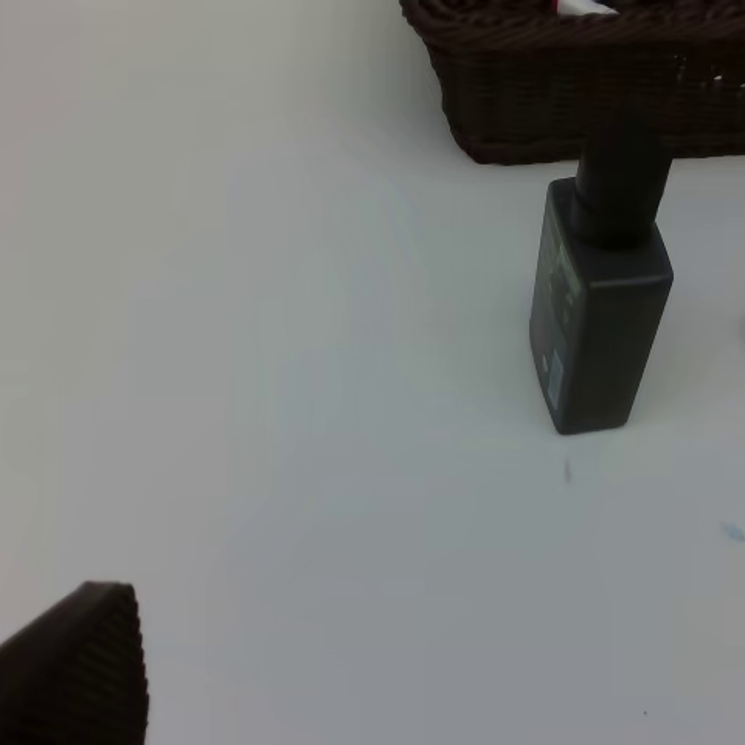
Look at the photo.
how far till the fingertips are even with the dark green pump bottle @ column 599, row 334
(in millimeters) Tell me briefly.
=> Around 231 mm forward.
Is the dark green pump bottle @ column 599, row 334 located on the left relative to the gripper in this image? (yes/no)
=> No
